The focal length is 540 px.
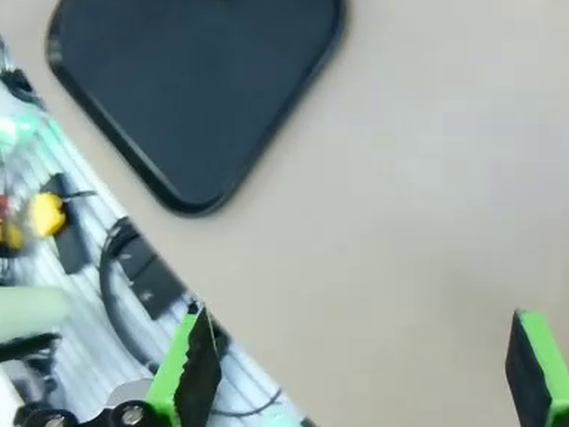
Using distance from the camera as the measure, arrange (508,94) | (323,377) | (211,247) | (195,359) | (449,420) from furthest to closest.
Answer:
1. (211,247)
2. (323,377)
3. (449,420)
4. (508,94)
5. (195,359)

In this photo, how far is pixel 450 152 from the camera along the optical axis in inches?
14.98

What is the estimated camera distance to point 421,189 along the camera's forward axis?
15.45 inches

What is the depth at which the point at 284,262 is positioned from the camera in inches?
17.78

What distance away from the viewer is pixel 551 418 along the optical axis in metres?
0.091

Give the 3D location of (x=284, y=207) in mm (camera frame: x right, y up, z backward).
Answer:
(0, 5, -449)

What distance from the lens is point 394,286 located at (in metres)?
0.406

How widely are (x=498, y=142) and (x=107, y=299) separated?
607 millimetres

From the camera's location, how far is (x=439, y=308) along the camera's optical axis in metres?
0.390

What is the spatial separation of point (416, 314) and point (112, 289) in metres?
0.509

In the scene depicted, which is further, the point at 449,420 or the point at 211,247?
the point at 211,247

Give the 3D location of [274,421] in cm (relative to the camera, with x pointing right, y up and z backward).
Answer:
(-1.7, -25.7, -63.5)

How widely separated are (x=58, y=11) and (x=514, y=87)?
0.514 meters

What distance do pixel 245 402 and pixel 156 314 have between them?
168 millimetres

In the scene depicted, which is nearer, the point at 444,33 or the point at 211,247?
the point at 444,33

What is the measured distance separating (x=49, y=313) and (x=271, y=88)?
56.5cm

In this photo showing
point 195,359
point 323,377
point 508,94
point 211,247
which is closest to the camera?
point 195,359

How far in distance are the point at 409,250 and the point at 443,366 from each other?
0.309 feet

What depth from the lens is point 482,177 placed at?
37.0cm

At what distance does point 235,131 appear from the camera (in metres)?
0.467

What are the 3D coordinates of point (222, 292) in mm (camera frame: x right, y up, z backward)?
(-57, -71, -483)

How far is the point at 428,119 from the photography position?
38.7 cm

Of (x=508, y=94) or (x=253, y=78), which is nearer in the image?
(x=508, y=94)
